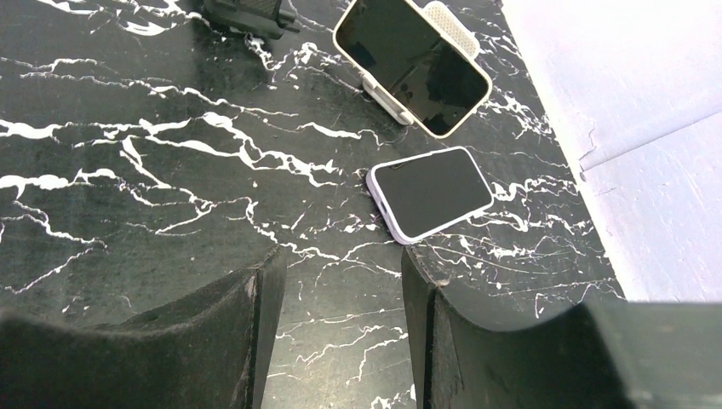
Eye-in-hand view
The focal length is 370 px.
Operator: does the spot at (375,279) sit closer to the lens than the spot at (260,275) does
Robot: nope
Operator: Verify: the spot at (296,308) has smaller depth from the camera than the spot at (391,266).
Robot: yep
Operator: Please tell me the depth of the spot at (58,239) as seen from the camera.
Robot: around 20 centimetres
Operator: Of the spot at (488,102) and the spot at (98,267), which one is farther from the camera?
Robot: the spot at (488,102)
Operator: Measure how far the spot at (260,275) and the spot at (488,102) are from each other.
Robot: around 48 centimetres
Operator: Distance from the spot at (58,239) to the spot at (391,266)?
Robot: around 22 centimetres
Operator: distance the spot at (375,279) and the spot at (296,308)
Robot: around 7 centimetres
